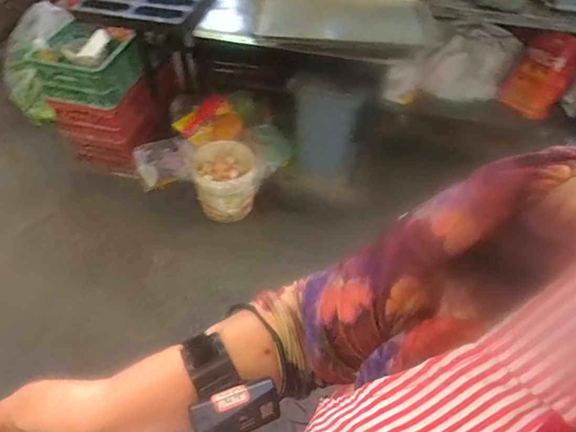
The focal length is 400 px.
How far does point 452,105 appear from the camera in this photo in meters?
2.331

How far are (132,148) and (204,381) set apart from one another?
182.7 cm

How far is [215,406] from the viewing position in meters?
0.312

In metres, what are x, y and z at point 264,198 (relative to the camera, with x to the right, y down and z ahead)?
(-0.109, -0.080, 1.896)

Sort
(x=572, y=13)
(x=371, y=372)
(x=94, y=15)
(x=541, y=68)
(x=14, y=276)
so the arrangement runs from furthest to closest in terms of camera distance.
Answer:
(x=541, y=68), (x=572, y=13), (x=14, y=276), (x=94, y=15), (x=371, y=372)

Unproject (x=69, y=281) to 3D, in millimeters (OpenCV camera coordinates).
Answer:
(-883, 266, 1633)

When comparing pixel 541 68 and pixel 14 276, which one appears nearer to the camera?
pixel 14 276

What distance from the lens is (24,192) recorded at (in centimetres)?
190.6

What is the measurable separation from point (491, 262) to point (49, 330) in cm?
171.9

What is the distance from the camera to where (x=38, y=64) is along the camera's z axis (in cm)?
159.7

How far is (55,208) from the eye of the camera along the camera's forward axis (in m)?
1.823

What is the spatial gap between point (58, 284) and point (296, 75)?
1.283 m

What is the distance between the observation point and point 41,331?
152.7cm

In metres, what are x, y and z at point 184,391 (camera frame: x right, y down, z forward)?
(-0.084, 0.142, 0.327)

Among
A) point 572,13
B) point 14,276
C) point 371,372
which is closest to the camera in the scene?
point 371,372

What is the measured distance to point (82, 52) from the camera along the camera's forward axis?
177.5cm

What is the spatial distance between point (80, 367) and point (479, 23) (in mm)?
2420

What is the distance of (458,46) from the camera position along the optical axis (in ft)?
7.535

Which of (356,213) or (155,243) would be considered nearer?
(155,243)

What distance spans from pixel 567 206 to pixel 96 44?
198.0 cm

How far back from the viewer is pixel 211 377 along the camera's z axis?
1.107 feet

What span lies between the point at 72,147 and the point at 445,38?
1963 mm

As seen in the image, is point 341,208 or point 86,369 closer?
point 86,369
